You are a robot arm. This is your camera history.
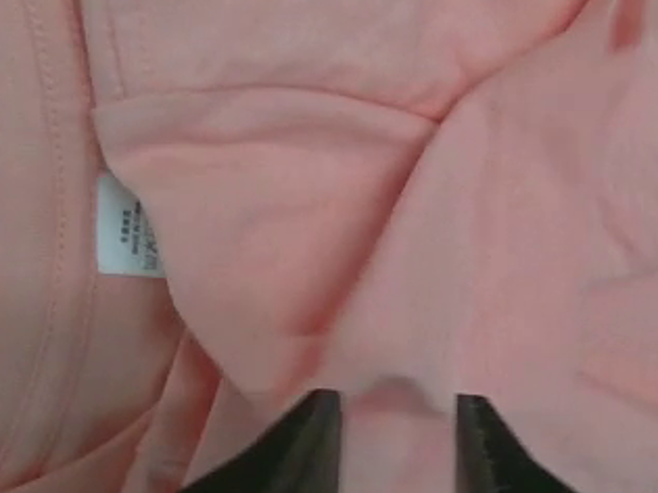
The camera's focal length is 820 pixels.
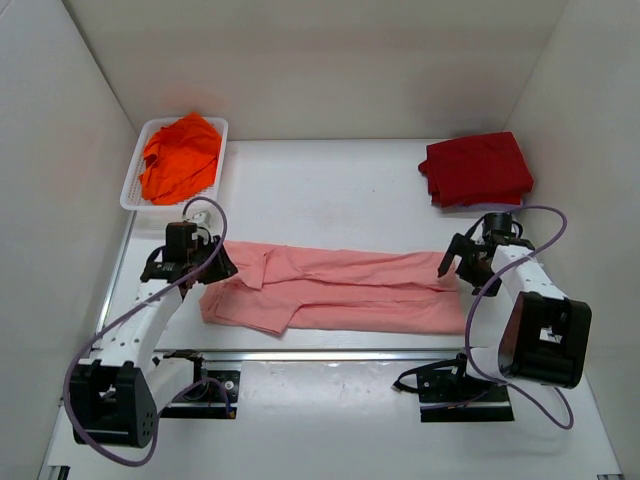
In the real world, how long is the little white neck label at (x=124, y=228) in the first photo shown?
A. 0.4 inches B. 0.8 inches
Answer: B.
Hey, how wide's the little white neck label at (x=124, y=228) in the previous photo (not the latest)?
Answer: 0.5 inches.
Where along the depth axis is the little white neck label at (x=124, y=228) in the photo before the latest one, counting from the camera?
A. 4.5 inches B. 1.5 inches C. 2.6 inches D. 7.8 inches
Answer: D.
